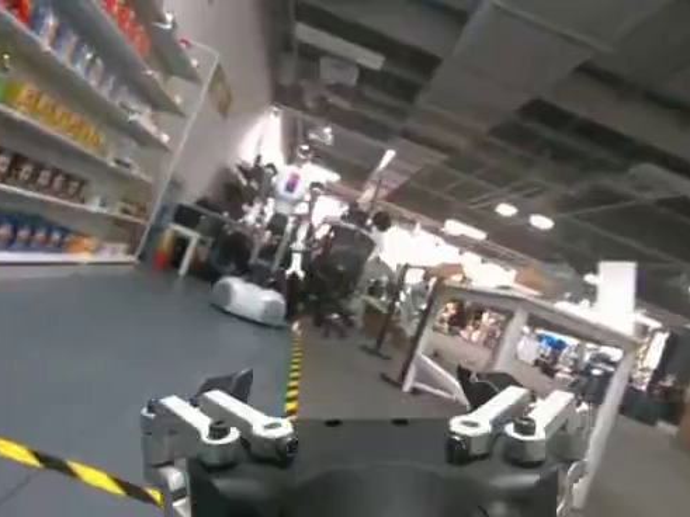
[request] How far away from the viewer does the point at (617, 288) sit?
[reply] Roughly 6.2 ft.
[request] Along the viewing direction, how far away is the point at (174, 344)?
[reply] Roughly 7.8 ft.
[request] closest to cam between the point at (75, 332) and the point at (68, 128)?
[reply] The point at (75, 332).
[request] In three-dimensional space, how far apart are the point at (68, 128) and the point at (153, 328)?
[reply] Roughly 3.8 ft.
